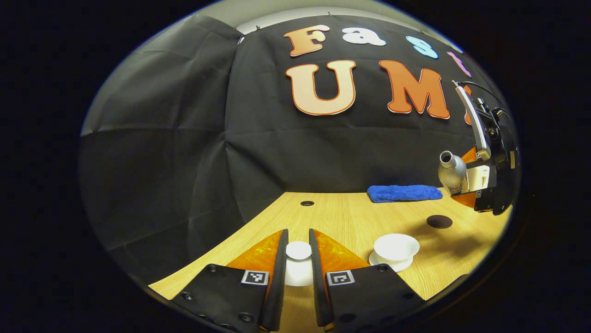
Give the depth of the point at (245,220) relative to the camera. In mm, please. Number only.
739

Depth estimate for the point at (390,193), please. In mm, please. Number only.
518

Which is closer to the camera if you compare the point at (229,206) and the point at (191,136)?
point at (191,136)

Roughly how far is the point at (362,75) from the point at (245,220) in the actual scene? In mm, please. Number only.
1005

The point at (390,193) to the point at (191,136), how far? In mm, please. Number only.
823

What's the depth of the point at (246,245) in this frame? In mm, please. Number only.
290

Which one is more in the foreground, the point at (225,225) or the point at (362,75)?
point at (362,75)

